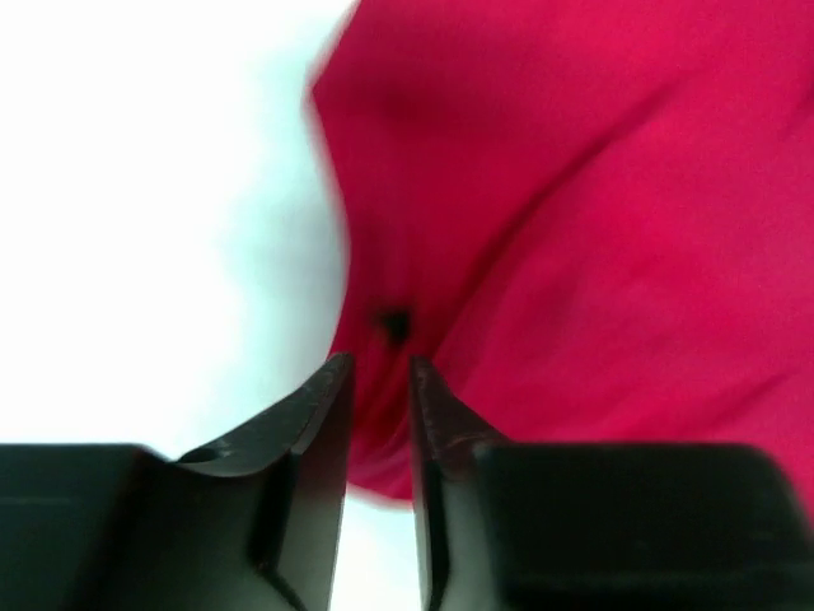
**Tell me whether the jaws would still fall short of the red fabric at (575, 178) once pushed 80 millimeters along their axis.**
no

**Align with the red fabric at (575, 178): left or right?**
To line up with the red fabric at (575, 178), the gripper must shift right.

